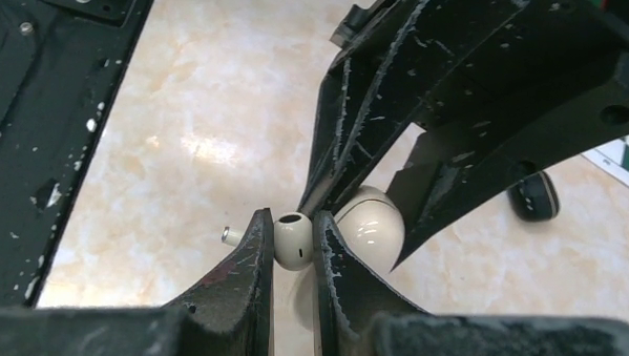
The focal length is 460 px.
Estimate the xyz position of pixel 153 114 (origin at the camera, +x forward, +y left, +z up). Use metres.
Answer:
(0.370, 0.132, 0.052)

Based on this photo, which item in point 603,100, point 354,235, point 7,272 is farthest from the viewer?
point 7,272

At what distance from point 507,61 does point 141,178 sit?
28.6 centimetres

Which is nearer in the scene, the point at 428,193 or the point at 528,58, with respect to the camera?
the point at 528,58

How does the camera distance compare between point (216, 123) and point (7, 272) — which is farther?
point (216, 123)

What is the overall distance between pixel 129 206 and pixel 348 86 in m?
0.229

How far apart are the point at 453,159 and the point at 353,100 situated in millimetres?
43

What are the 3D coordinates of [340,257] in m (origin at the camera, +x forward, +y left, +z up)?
(0.103, -0.006, -0.018)

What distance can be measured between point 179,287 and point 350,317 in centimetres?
28.2

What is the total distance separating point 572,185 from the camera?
1.545 feet

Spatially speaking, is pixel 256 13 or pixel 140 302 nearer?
pixel 140 302

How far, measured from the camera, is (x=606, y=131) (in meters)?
0.128

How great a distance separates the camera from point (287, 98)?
41.2 centimetres

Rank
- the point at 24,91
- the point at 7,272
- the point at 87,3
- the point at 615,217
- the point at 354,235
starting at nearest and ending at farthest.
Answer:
the point at 354,235 < the point at 7,272 < the point at 24,91 < the point at 87,3 < the point at 615,217

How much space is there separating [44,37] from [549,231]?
484 mm

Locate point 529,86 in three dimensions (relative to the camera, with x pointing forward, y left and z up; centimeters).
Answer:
(14.4, -6.9, 2.9)

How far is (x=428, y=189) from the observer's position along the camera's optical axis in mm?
166

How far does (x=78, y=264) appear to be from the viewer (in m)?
0.313

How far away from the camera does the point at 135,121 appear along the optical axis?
363 mm

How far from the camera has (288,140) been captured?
1.300 feet

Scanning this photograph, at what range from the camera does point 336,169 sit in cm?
15.9

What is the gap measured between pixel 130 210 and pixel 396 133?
0.830 ft

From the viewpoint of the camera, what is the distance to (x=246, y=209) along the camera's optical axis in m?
0.362
